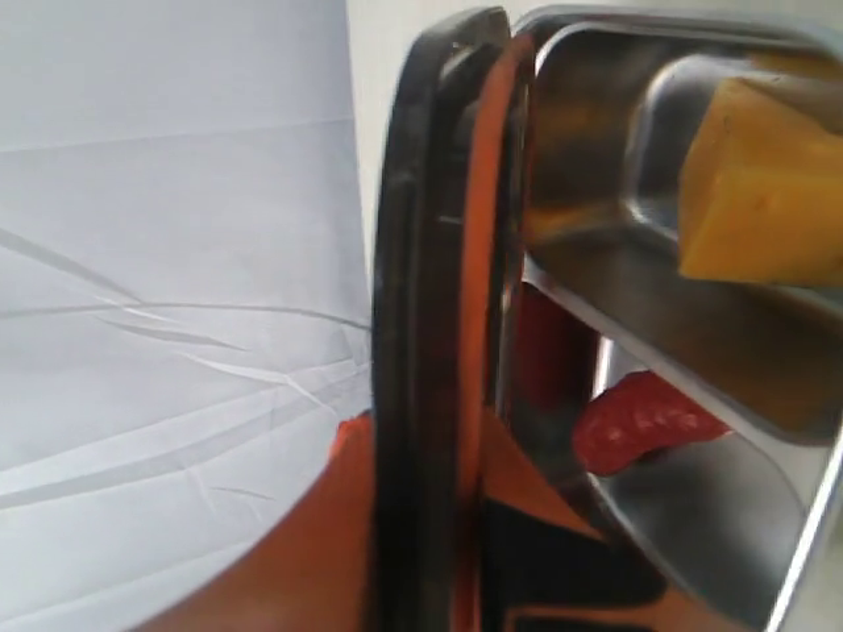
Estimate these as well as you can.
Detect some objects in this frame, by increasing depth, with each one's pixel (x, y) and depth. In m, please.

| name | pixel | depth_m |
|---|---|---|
| yellow block | [761, 182] | 0.158 |
| metal tray | [722, 519] | 0.234 |
| metal tray | [621, 96] | 0.235 |
| light gray cloth | [185, 298] | 0.606 |

